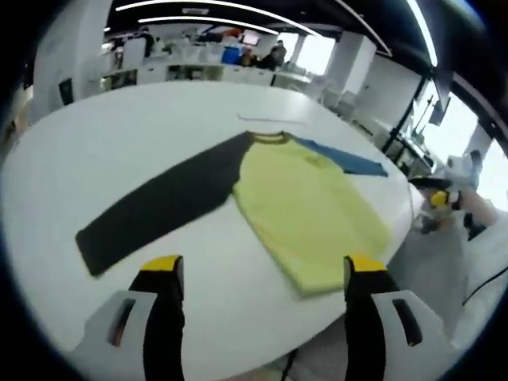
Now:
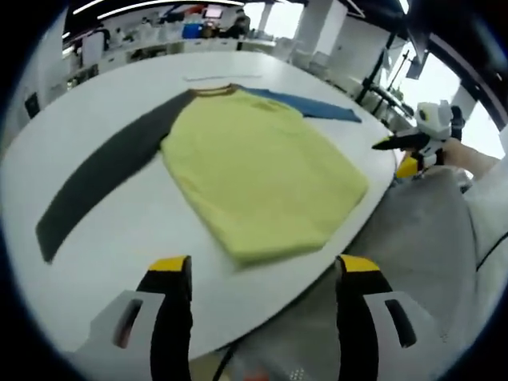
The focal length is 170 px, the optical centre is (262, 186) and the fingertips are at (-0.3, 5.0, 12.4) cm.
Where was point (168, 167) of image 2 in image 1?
[242, 212]
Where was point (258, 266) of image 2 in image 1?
[315, 297]
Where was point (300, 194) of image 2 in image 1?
[342, 244]
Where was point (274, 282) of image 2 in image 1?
[322, 308]
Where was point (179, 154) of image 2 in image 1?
[250, 199]
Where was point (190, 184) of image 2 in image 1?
[263, 230]
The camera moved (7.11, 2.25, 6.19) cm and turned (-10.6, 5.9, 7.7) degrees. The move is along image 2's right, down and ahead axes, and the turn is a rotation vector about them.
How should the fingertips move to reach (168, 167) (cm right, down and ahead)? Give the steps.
Same point in image 1: (242, 212)
Lens distortion: too large to triangulate
Depth: about 20.6 cm
Right of the camera: about -12.9 cm
Down from the camera: about -2.5 cm
From the fingertips = (right, down, depth) - fingertips = (-12.9, -2.5, 20.6) - (-0.3, 5.0, 12.4) = (-12.6, -7.5, 8.2) cm
Between the fingers? no
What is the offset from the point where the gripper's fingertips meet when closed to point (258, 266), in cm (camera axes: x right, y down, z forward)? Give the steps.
Same point in image 1: (315, 297)
Lens distortion: too large to triangulate
Depth: about 16.0 cm
Right of the camera: about -0.4 cm
Down from the camera: about 8.2 cm
From the fingertips = (right, down, depth) - fingertips = (-0.4, 8.2, 16.0) - (-0.3, 5.0, 12.4) = (-0.1, 3.2, 3.6) cm
Between the fingers? no
